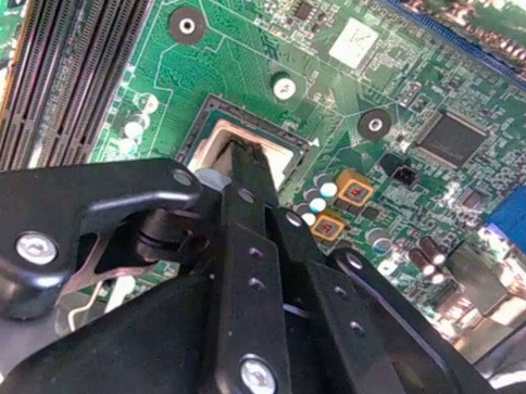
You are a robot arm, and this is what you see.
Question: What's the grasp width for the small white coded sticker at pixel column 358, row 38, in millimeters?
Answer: From the image, the width of the small white coded sticker at pixel column 358, row 38 is estimated at 11mm.

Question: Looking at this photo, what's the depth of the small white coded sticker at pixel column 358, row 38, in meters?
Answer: The camera is separated from the small white coded sticker at pixel column 358, row 38 by 0.139m.

